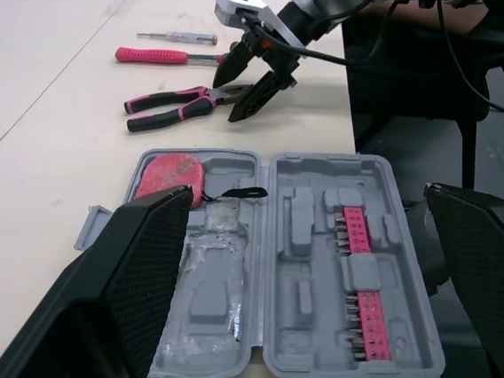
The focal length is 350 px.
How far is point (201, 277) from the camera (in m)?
0.27
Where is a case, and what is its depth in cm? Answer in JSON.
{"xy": [269, 279], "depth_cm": 26.7}
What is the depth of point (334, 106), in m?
0.43
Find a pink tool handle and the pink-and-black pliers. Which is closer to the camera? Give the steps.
Pink tool handle: pixel (125, 54), depth ≈ 49.1 cm
Pink-and-black pliers: pixel (200, 100), depth ≈ 41.3 cm
Comparison: 41.3 < 49.1
Answer: pink-and-black pliers
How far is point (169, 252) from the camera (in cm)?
8.4
